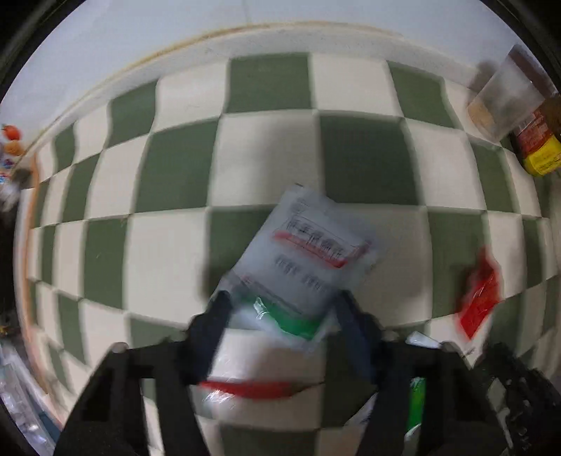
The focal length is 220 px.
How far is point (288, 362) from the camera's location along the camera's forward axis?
111mm

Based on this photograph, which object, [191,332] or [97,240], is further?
[97,240]

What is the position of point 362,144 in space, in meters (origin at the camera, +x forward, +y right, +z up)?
(0.132, 0.056, 0.066)

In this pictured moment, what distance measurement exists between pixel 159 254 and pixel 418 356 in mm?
155

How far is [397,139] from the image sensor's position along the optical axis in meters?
0.132

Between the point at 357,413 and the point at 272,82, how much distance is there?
258 mm

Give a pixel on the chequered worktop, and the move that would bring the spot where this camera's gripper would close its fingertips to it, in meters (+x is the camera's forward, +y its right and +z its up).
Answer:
(175, 175), offset (0.007, -0.077, 0.081)

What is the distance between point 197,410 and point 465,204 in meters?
0.250

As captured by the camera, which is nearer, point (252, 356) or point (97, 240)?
point (252, 356)

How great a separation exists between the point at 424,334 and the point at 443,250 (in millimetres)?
58

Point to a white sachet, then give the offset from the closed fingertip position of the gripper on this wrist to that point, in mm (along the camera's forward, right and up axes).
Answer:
(301,255), offset (-13, 11, 26)

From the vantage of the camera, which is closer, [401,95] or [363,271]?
[363,271]

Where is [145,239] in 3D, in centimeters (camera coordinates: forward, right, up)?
(13.0, -9.6, 0.0)

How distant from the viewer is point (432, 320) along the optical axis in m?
0.108

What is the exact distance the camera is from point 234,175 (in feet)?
0.438

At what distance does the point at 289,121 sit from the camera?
13.9 cm

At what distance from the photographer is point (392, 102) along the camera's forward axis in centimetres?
13.8

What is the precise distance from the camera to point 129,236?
0.433ft

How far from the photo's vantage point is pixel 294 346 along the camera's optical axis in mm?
112
